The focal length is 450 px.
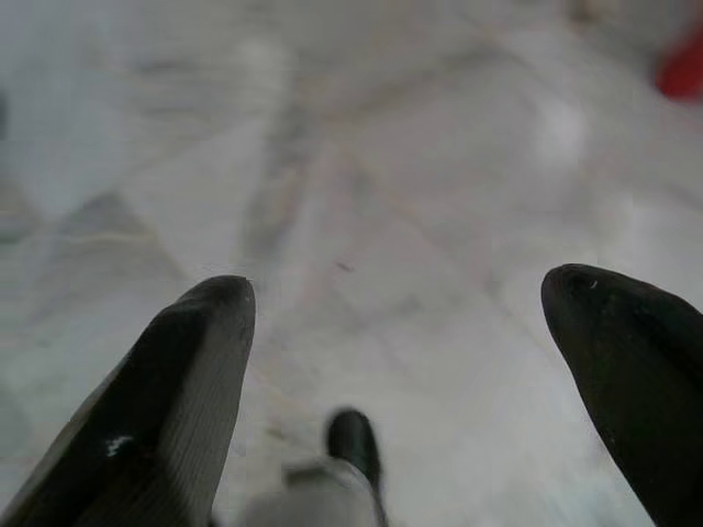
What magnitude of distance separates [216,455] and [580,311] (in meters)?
0.07

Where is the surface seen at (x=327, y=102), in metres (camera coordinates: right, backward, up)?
(-0.041, -0.822, 0.284)

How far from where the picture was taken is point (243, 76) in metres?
0.83

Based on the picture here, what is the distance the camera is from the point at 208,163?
81.8 centimetres

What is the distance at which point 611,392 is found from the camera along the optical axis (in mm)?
78

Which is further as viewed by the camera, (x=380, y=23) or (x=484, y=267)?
(x=380, y=23)

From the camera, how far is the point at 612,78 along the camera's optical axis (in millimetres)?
832

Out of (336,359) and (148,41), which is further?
(148,41)

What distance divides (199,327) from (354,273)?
24.29 inches

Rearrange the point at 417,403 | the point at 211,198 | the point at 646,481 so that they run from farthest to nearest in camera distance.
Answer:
the point at 211,198
the point at 417,403
the point at 646,481

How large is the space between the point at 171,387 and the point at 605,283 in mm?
73

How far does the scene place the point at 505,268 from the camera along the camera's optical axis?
0.68m

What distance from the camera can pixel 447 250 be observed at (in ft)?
2.27

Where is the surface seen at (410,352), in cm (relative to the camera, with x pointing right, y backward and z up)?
(8.7, -64.8, -14.0)

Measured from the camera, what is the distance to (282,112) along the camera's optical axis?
821 millimetres

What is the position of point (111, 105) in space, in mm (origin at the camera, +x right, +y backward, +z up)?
(-447, -837, 283)

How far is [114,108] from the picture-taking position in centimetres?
83.6

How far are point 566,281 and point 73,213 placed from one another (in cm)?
93.5

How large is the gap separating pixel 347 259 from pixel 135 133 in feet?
1.57

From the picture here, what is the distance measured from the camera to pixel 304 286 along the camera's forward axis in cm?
68.8

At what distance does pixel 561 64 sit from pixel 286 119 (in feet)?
1.73

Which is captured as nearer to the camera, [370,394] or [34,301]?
[370,394]

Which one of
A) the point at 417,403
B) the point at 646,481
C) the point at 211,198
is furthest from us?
the point at 211,198
